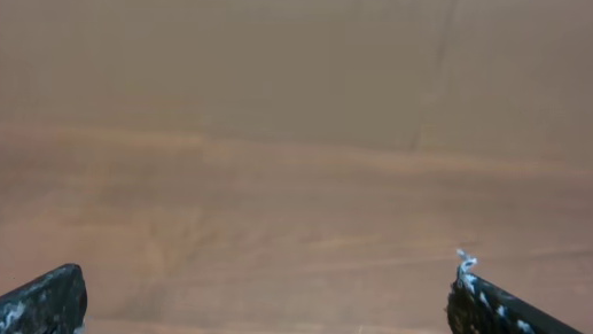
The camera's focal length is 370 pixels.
Q1. Between the point at (x=199, y=292) and the point at (x=583, y=253), which is further from where the shot was taken?
A1. the point at (x=583, y=253)

Q2. Checking: how far is the point at (x=576, y=28) from the point at (x=583, y=253)? Roughly is fine.
A2. 373 millimetres

Q3. What depth would a depth sensor at the camera report for the point at (x=221, y=263)? Roughly is fine.
A3. 362 millimetres

Q4. Measure how far the point at (x=221, y=263) and the point at (x=376, y=191) are from each other. Roughly is fine.
A4. 254 millimetres

Q5. I'd like the distance from the camera to the point at (x=366, y=154). Roughly is fine.
A5. 634 millimetres

Q6. Please report the distance between the lens and the point at (x=303, y=253). Roughly is fine.
A6. 393 millimetres

Q7. For the log: distance between the point at (x=366, y=154) and the point at (x=199, y=292)? Roughly is fine.
A7. 391 millimetres

Q8. Report the depth value at the point at (x=376, y=191). Roughly is fine.
A8. 527 millimetres

